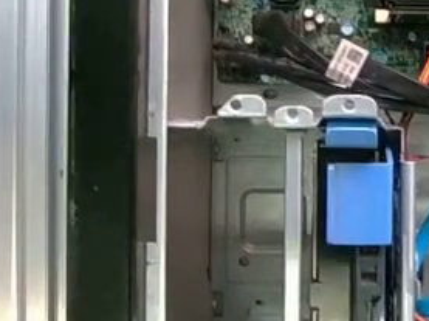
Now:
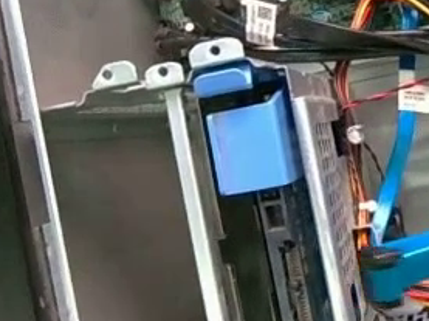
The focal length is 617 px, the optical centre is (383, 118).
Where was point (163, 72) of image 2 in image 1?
[292, 113]
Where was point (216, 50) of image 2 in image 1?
[350, 104]
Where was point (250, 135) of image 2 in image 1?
[365, 191]
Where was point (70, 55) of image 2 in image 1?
hidden
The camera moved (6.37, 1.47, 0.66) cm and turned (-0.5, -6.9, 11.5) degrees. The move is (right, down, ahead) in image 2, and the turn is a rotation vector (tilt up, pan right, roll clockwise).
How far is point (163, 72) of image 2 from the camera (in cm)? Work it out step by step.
Match in image 1: (292, 113)
Lens distortion: small
With the camera's turn undone = (292, 113) rotated by (0.5, 6.9, -11.5) degrees = (367, 118)
Parallax in x = 367 - 163 = 204 px
Pixels from centre = 367 - 383 = -16 px
Depth = (focal length * move right - pixels from centre * move ahead) / parallax = (617 * 6.37 - (-16) * 0.66) / 204 = (3930.29 - (-10.56)) / 204 = 3940.85 / 204 = 19.3 cm
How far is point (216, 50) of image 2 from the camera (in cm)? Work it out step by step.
Match in image 1: (350, 104)
Lens distortion: small
With the camera's turn undone = (350, 104) rotated by (0.5, 6.9, -11.5) degrees = (421, 98)
Parallax in x = 421 - 216 = 205 px
Pixels from centre = 421 - 383 = 38 px
Depth = (focal length * move right - pixels from centre * move ahead) / parallax = (617 * 6.37 - 38 * 0.66) / 205 = (3930.29 - 25.08) / 205 = 3905.21 / 205 = 19.0 cm
